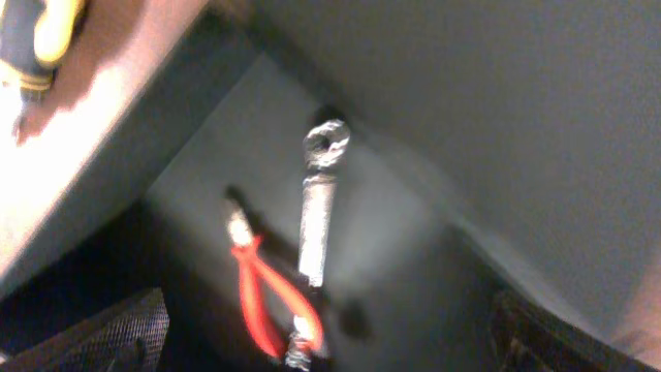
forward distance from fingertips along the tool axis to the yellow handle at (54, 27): 4.6 inches.
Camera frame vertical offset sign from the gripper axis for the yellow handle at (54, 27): Up.
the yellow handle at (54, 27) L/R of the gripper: Left.
